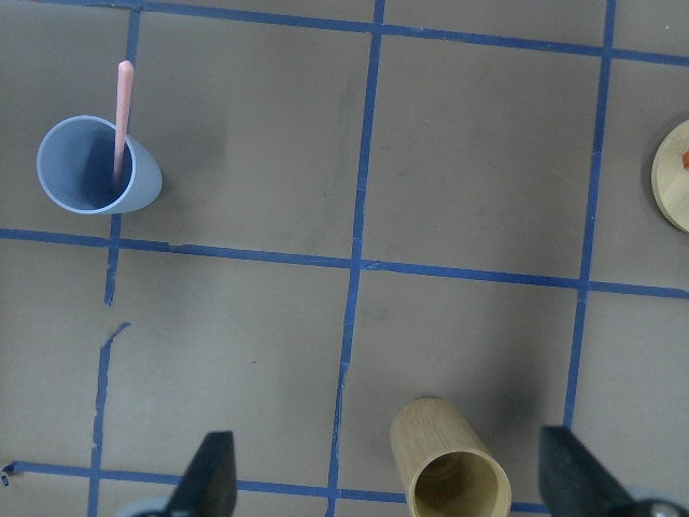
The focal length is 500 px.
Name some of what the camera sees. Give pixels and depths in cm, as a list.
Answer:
- cup (96, 167): 48.0 cm

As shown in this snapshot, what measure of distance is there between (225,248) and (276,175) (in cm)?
9.1

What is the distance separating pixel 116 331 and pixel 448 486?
366 millimetres

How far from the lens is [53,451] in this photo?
51.2 centimetres

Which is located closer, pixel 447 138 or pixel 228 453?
pixel 228 453

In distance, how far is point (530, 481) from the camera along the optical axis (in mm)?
523

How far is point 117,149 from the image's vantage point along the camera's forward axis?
1.344 feet

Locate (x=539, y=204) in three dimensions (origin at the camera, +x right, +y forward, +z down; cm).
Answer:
(19.5, 51.2, -5.3)

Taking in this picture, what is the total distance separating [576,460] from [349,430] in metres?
0.418

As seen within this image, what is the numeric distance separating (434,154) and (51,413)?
475 millimetres

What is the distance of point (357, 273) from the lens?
0.511m

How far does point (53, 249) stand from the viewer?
0.505 m

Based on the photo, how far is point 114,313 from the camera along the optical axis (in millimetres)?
508

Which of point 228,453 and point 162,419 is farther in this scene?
point 162,419

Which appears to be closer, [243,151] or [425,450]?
[425,450]

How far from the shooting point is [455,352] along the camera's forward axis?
516 millimetres

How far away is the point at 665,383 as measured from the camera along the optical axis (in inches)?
20.56

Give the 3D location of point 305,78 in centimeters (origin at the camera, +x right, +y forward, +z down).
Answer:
(-4.6, 50.2, -17.9)
